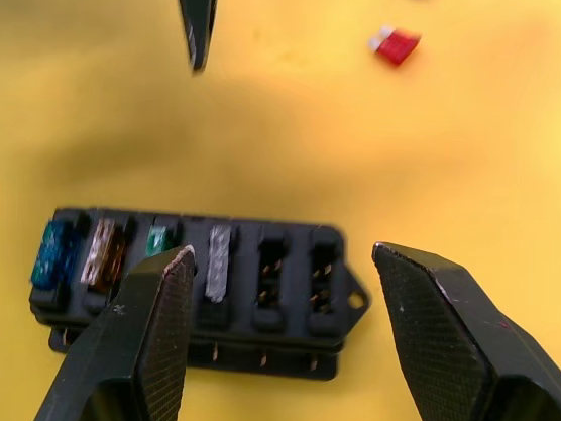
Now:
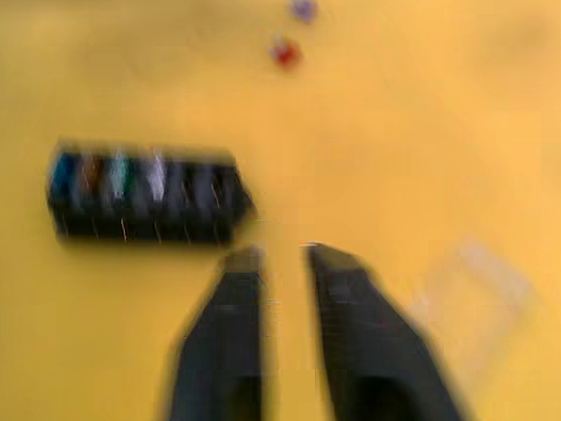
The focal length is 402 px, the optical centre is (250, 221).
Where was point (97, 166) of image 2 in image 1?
[110, 235]
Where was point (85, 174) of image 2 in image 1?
[91, 251]
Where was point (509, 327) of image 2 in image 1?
out of view
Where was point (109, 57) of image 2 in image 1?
[133, 44]
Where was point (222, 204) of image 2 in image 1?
[328, 304]
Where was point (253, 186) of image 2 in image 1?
[362, 253]
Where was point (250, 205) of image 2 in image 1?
[362, 291]
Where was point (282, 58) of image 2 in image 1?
[389, 41]
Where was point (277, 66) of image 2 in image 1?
[383, 53]
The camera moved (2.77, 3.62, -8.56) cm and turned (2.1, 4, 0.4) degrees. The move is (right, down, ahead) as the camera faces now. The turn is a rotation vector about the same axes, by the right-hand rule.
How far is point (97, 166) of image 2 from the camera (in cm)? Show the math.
Same point in image 1: (110, 235)
Lens distortion: small
Without the rotation = (110, 235) rotated by (-2.1, -4, -0.4) degrees = (78, 251)
Disparity in y = 251 - 166 = 85 px
Pixels from centre = 251 - 221 = 30 px
Depth = (focal length · move down - pixels from centre · move ahead) / disparity = (402 · 3.62 - 30 · (-8.56)) / 85 = (1455.24 - (-256.8)) / 85 = 1712.04 / 85 = 20.1 cm
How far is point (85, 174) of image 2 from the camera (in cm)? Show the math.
Same point in image 1: (91, 251)
Lens distortion: small
Without the rotation = (91, 251) rotated by (-2.1, -4, -0.4) degrees = (57, 268)
Disparity in y = 268 - 174 = 94 px
Pixels from centre = 268 - 221 = 47 px
Depth = (focal length · move down - pixels from centre · move ahead) / disparity = (402 · 3.62 - 47 · (-8.56)) / 94 = (1455.24 - (-402.32)) / 94 = 1857.56 / 94 = 19.8 cm
